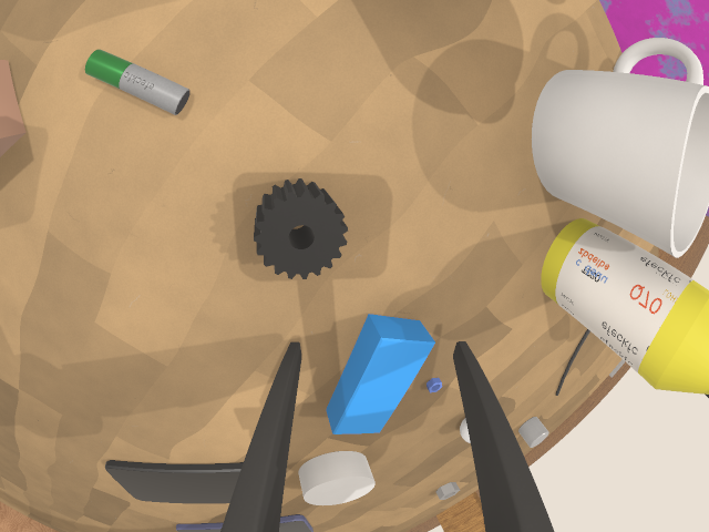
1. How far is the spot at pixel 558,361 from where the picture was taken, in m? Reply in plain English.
Seen from the camera, the spot at pixel 558,361 lies at a depth of 0.256 m.
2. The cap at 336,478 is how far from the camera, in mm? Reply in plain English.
From the viewpoint of this photo, the cap at 336,478 is 193 mm away.
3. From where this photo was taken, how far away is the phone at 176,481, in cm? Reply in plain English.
In camera coordinates, the phone at 176,481 has a depth of 18.0 cm.
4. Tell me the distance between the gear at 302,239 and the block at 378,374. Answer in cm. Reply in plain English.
A string stretched from the gear at 302,239 to the block at 378,374 would measure 7.9 cm.
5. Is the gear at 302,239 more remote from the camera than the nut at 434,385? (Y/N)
N
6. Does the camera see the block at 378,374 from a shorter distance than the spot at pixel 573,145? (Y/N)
N
